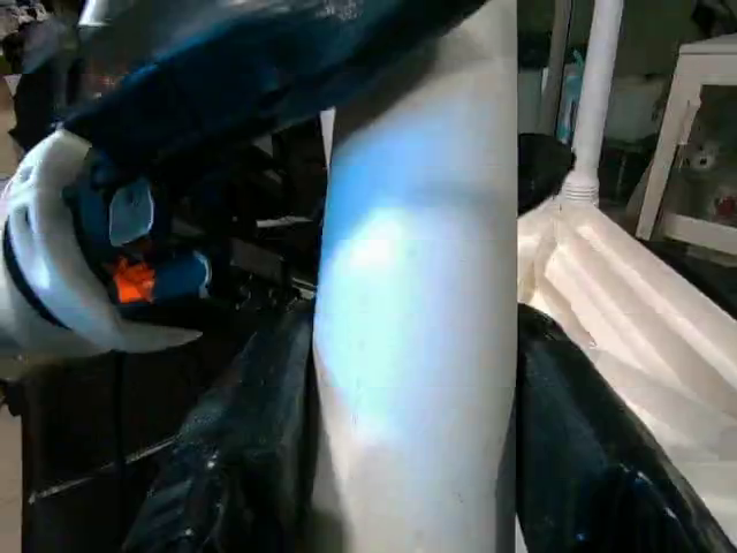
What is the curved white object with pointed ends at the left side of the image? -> A robotic gripper or claw
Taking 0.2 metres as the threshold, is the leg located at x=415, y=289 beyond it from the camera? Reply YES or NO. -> NO
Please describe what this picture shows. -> A close view shows a large white cylindrical piece between dark gripper fingers, with a ribbed white panel bearing an upright pole on the right and a white claw-like device with a patch of orange near it on the left.
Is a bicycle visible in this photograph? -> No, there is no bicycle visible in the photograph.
